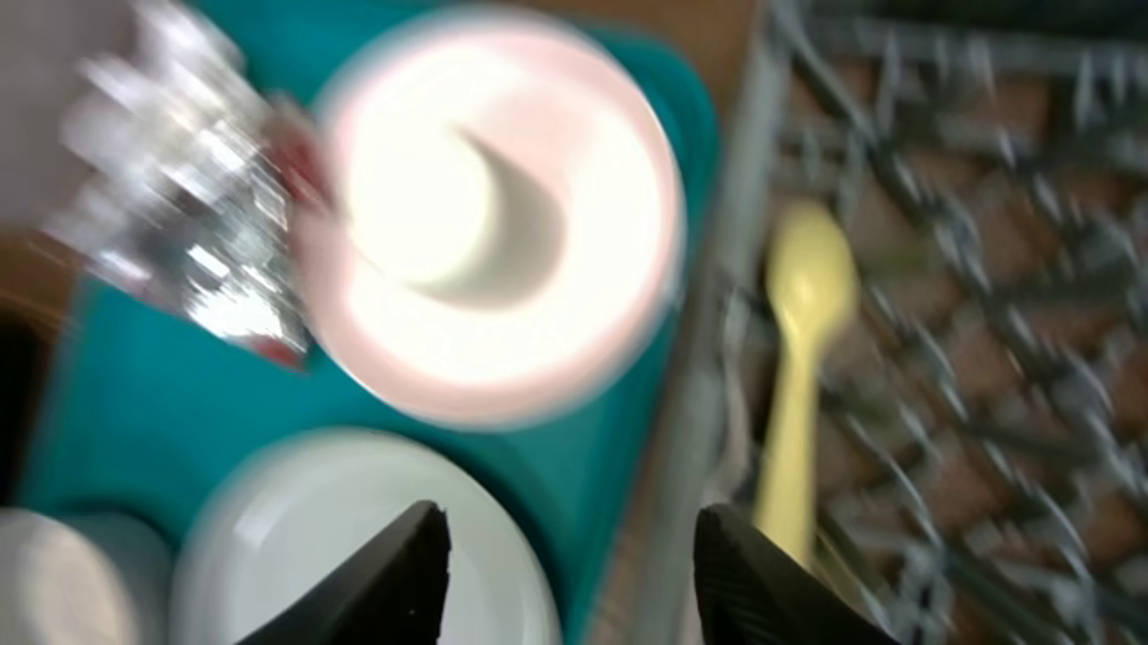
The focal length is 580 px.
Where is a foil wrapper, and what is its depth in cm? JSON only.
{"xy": [176, 221], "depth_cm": 25.1}
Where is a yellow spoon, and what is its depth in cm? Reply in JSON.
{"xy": [811, 275], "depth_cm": 21.6}
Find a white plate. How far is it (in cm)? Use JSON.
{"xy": [320, 490], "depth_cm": 28.6}
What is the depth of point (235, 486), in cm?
30.5
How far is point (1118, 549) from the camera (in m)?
0.23
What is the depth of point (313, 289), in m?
0.27
